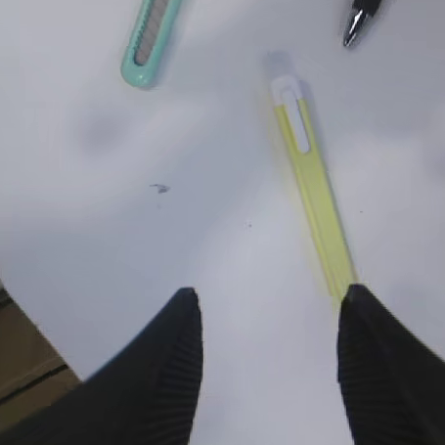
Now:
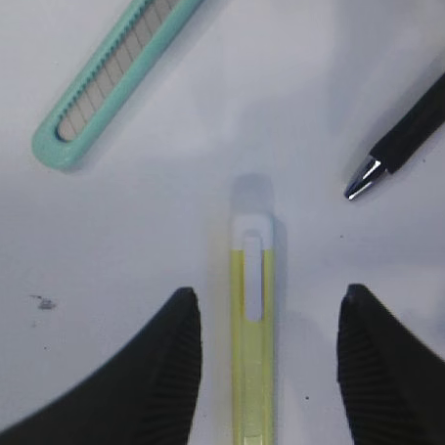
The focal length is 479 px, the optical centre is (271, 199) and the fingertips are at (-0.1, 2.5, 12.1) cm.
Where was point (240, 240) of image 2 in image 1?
[279, 97]
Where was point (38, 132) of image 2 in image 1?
[123, 64]
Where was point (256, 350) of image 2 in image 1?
[313, 173]
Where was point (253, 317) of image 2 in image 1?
[304, 149]
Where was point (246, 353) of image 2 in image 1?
[306, 177]
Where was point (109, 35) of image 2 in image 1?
out of view
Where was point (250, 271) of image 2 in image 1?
[292, 117]
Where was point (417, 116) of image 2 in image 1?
out of view
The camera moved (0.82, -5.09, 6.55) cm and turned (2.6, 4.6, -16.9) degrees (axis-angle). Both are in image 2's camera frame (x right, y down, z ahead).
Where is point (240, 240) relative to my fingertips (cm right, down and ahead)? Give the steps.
In image 1: (279, 97)
Lens distortion: small
Corrected for the turn = (279, 97) rotated by (-2.6, -4.6, 16.9) degrees = (267, 120)
Shift in y = 120 − 240 = -120 px
Pixels from centre = 120 − 199 = -79 px
Depth = (focal length × move down − pixels from centre × move ahead) / shift = (479 × (-5.09) − (-79) × 6.55) / (-120) = (-2438.11 − (-517.45)) / (-120) = -1920.66 / (-120) = 16.0 cm
Right of the camera = (x − centre x) × depth / focal length = (240 − 271) × 16.0 / 479 = -1.0 cm
Down from the camera = (y − centre y) × depth / focal length = (240 − 199) × 16.0 / 479 = 1.4 cm
From the fingertips = (right, down, depth) − fingertips = (-1.0, 1.4, 16.0) − (-0.1, 2.5, 12.1) = (-0.9, -1.1, 3.9) cm
Would the fingertips close on that exact spot? no
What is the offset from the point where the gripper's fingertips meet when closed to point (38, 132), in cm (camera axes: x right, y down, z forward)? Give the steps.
In image 1: (123, 64)
Lens distortion: small
Corrected for the turn = (123, 64) rotated by (-2.6, -4.6, 16.9) degrees = (126, 41)
Shift in y = 41 − 132 = -91 px
Pixels from centre = 41 − 199 = -158 px
Depth = (focal length × move down − pixels from centre × move ahead) / shift = (479 × (-5.09) − (-158) × 6.55) / (-91) = (-2438.11 − (-1034.9)) / (-91) = -1403.21 / (-91) = 15.4 cm
Right of the camera = (x − centre x) × depth / focal length = (38 − 271) × 15.4 / 479 = -7.5 cm
Down from the camera = (y − centre y) × depth / focal length = (132 − 199) × 15.4 / 479 = -2.2 cm
From the fingertips = (right, down, depth) − fingertips = (-7.5, -2.2, 15.4) − (-0.1, 2.5, 12.1) = (-7.4, -4.7, 3.3) cm
Would the fingertips close on that exact spot? no
